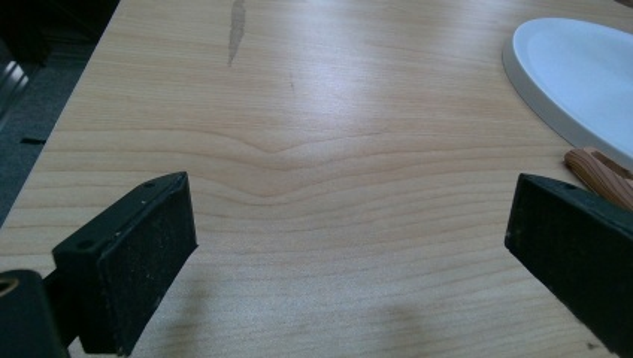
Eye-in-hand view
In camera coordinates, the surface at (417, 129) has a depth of 176 millimeters.
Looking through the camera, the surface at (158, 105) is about 155 millimeters away.
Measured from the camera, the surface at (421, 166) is 159 millimeters away.
